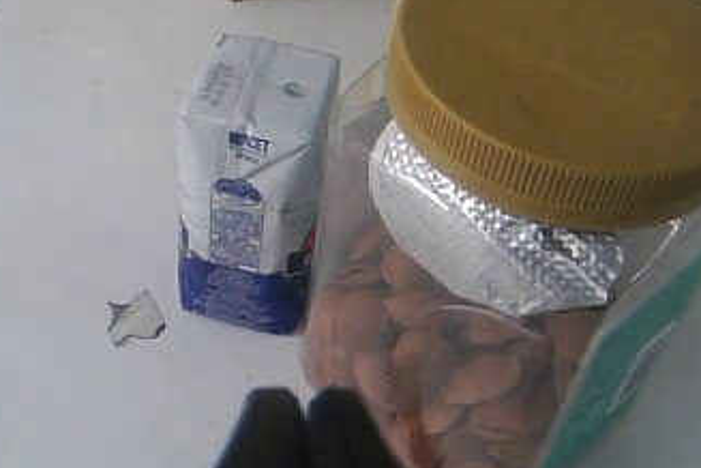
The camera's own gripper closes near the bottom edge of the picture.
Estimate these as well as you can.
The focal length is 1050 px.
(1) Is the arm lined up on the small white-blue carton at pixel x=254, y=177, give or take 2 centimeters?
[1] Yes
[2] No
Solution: [2] No
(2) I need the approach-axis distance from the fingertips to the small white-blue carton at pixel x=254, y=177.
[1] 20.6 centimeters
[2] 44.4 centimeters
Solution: [1] 20.6 centimeters
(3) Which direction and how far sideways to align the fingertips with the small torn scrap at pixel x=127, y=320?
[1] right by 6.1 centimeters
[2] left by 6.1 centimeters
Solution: [2] left by 6.1 centimeters
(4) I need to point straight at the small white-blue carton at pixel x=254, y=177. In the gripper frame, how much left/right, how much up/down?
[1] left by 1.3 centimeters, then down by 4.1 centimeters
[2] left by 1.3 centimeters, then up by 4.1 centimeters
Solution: [1] left by 1.3 centimeters, then down by 4.1 centimeters
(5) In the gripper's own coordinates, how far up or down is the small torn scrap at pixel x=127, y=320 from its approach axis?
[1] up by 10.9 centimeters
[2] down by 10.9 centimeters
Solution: [2] down by 10.9 centimeters
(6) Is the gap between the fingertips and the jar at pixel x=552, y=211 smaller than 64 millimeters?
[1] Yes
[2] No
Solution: [2] No
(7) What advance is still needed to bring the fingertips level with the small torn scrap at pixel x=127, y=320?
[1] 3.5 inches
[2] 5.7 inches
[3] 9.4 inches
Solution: [3] 9.4 inches
